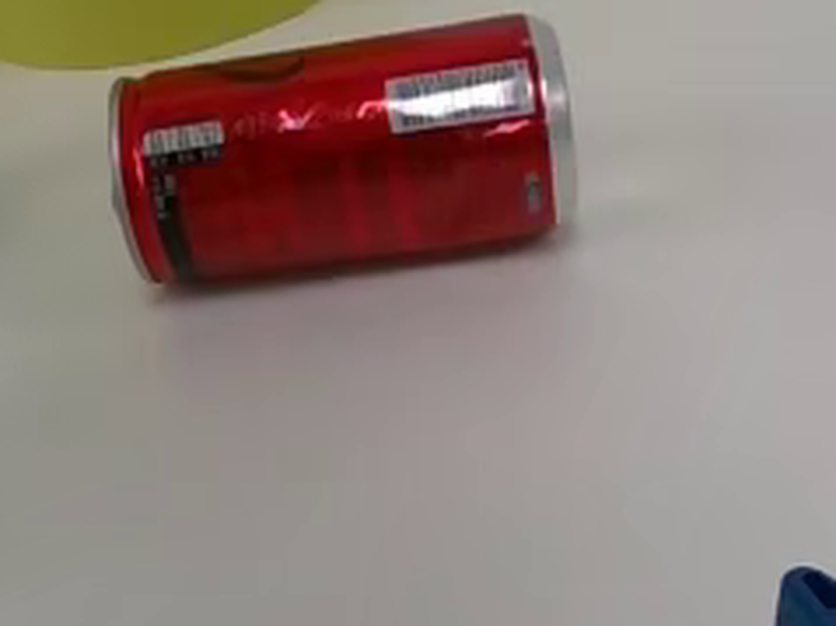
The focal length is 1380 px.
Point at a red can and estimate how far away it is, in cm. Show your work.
Location: (466, 134)
Edge pixels: (117, 189), (566, 120)
Span in pixels = √((566 - 117)² + (189 - 120)²) = 454 px
Actual span ≈ 10.3 cm
Distance = focal length × actual span / span in pixels = 1380 × 10.3 / 454 = 31.3 cm
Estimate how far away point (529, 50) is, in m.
0.31
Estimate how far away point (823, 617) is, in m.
0.14
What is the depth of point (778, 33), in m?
0.41
